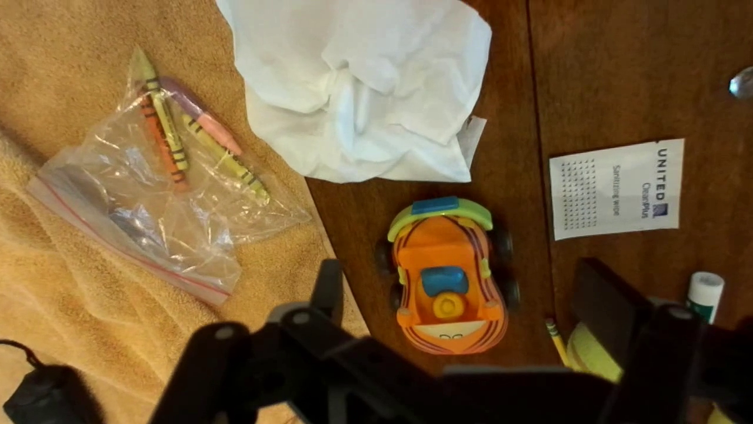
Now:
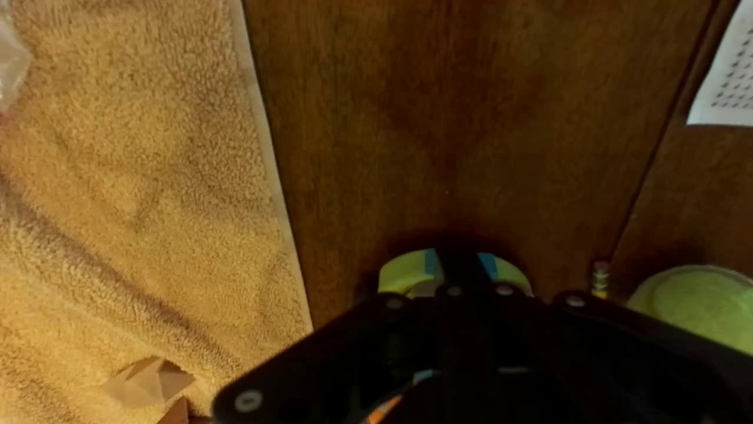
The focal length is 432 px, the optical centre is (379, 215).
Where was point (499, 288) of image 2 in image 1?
on the gripper
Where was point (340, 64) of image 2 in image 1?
[372, 242]
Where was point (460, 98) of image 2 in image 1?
hidden
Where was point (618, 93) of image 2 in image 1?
[513, 231]
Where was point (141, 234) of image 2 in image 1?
hidden
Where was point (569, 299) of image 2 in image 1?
on the gripper
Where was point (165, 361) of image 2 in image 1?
hidden
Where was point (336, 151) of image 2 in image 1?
[380, 281]
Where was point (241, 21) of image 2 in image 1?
[324, 234]
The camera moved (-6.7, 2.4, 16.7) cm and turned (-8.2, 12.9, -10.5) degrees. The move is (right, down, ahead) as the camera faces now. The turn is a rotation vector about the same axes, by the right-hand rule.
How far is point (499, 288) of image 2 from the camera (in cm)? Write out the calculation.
Same point in image 1: it moves with the camera, so can't triangulate
Depth: about 12.9 cm
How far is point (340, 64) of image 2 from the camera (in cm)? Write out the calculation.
Same point in image 1: (372, 242)
Lens distortion: small
Corrected for the turn = (372, 242) rotated by (8.2, -12.9, 10.5) degrees = (274, 169)
Shift in y = 169 - 64 = 105 px
Pixels from centre = 169 - 215 = -46 px
Depth = (focal length * move down - pixels from centre * move ahead) / shift = (432 * 2.4 - (-46) * 16.7) / 105 = (1036.8 - (-768.2)) / 105 = 1805 / 105 = 17.2 cm
